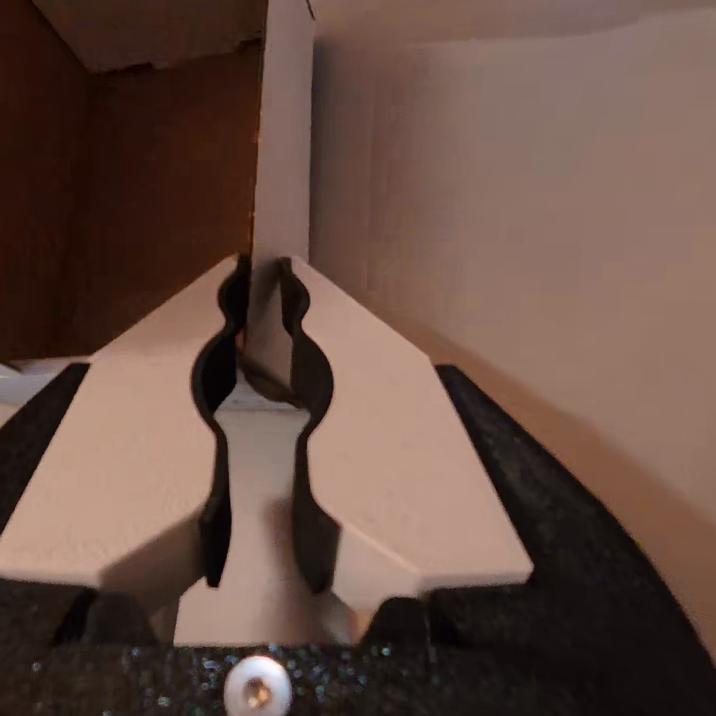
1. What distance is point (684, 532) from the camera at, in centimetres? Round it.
about 14cm
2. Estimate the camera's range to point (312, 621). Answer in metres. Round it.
about 0.15m
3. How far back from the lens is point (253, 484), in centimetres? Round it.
about 16cm
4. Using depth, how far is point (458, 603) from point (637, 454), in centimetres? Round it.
about 10cm
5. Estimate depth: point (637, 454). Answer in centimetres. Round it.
about 15cm
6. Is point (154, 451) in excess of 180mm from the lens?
no
